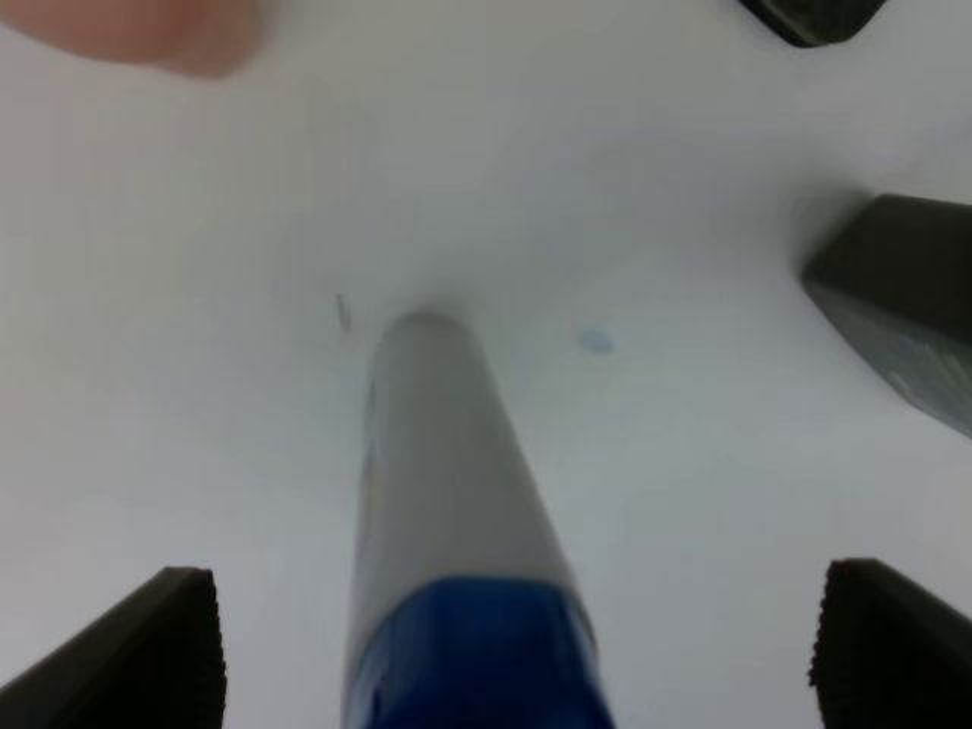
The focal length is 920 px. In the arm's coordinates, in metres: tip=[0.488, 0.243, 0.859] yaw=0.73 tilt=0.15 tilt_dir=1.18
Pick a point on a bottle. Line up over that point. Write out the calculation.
Bottle: pixel (187, 37)
Where the gripper would land: (446, 342)
Error right in the picture ~ -0.060 m
Error up in the picture ~ 0.071 m
Picture right, in the arm's axes = (cos(yaw), sin(yaw)) = (cos(0.73), sin(0.73)) = (0.745, 0.667)
Picture up, in the arm's axes = (-sin(yaw), cos(yaw)) = (-0.667, 0.745)
Move = error right * picture right + error up * picture up = -0.060 * (0.745, 0.667) + 0.071 * (-0.667, 0.745) = (-0.092, 0.013) m
Goal = tip + move = (0.488, 0.243) + (-0.092, 0.013) = (0.396, 0.256) m
Length of the move = sqrt((-0.092)**2 + 0.013**2) = 0.093 m
Already lined up (within 0.02 m)? 0.093 >= 0.02, so no
